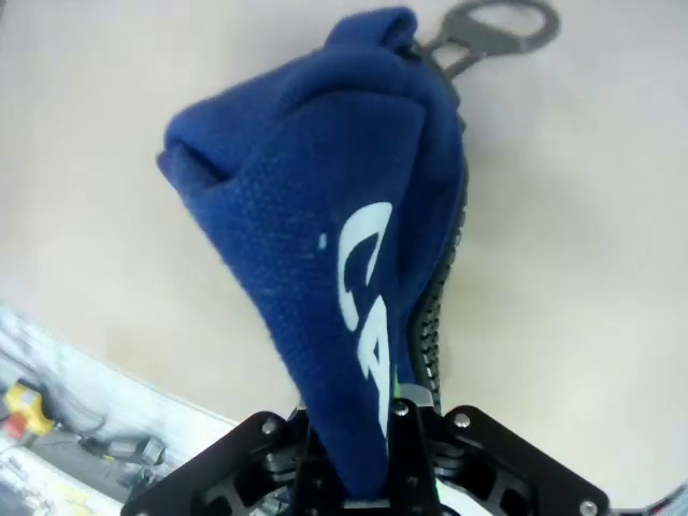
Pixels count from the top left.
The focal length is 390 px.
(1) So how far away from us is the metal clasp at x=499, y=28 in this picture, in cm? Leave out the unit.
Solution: 11.5
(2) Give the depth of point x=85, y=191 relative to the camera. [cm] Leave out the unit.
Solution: 16.2
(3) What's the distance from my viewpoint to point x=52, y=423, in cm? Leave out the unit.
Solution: 50.7
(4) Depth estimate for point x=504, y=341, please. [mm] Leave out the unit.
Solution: 184
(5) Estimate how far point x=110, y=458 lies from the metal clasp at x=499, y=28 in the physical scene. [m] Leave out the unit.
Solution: 0.763
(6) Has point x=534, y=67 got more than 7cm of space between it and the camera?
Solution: yes
